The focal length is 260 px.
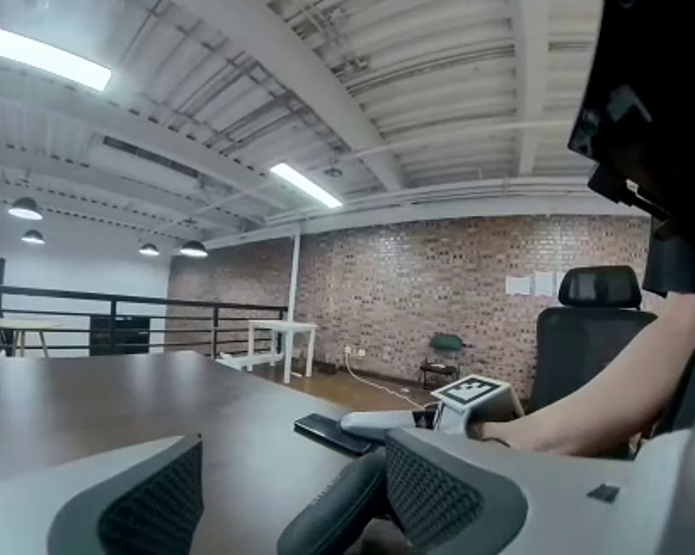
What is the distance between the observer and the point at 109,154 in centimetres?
221.4

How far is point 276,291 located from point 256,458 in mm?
4931

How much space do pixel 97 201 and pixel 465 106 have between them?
6.95 metres

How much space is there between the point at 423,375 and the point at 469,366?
668 millimetres

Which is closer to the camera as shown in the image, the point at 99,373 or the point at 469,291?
the point at 99,373

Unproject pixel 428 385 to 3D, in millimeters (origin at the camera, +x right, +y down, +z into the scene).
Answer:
(1230, 1555, 3572)

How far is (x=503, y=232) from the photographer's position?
344.7cm

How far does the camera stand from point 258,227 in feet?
18.71

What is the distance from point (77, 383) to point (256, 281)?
5.14 m

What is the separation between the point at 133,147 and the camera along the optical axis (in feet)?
7.79

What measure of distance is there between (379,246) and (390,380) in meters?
2.18

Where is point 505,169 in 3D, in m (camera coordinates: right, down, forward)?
(2.266, -1.541, 3.395)

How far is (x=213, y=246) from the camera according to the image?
6.13m

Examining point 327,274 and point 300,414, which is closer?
point 300,414

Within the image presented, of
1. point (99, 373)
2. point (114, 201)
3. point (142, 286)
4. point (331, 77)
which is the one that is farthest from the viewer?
point (142, 286)

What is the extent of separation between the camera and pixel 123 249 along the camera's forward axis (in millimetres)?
4974

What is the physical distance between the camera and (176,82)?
6.033 feet

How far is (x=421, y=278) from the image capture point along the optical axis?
3.90 metres

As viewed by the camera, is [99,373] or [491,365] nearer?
[99,373]

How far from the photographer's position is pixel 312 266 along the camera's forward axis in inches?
191.55

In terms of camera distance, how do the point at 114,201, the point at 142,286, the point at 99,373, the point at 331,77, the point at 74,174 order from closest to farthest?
1. the point at 99,373
2. the point at 331,77
3. the point at 74,174
4. the point at 114,201
5. the point at 142,286

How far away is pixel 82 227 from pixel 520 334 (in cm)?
878.4

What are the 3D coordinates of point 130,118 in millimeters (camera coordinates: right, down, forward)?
(-2356, -1937, 2047)
